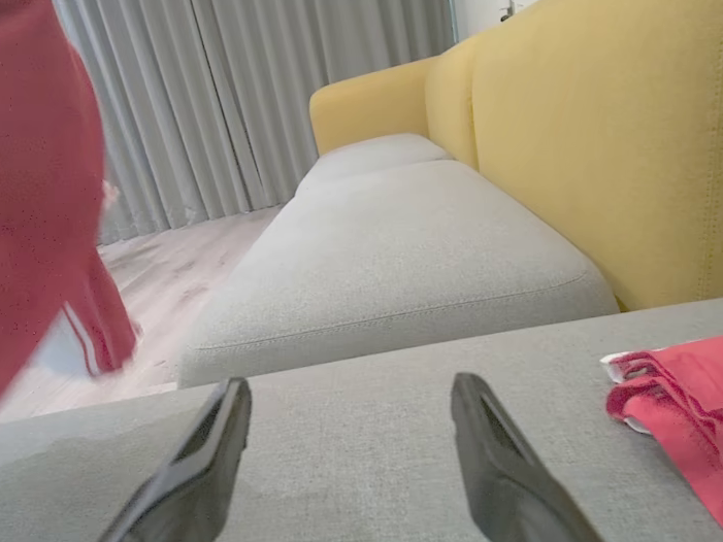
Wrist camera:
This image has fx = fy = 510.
how far the spot at (529, 226) from the spot at (615, 102)
In m, please.
about 0.195 meters
How far is the spot at (3, 210) from me, looking through this camera (m)?
about 0.243 meters
Distance of the spot at (285, 266) relative to the spot at (379, 302) (m)?
about 0.216 meters
Measure the straight-line distance from the spot at (167, 117) to the spot at (3, 210). In m, please.
about 3.617 meters
The spot at (379, 302) — depth (m)?
about 0.618 meters
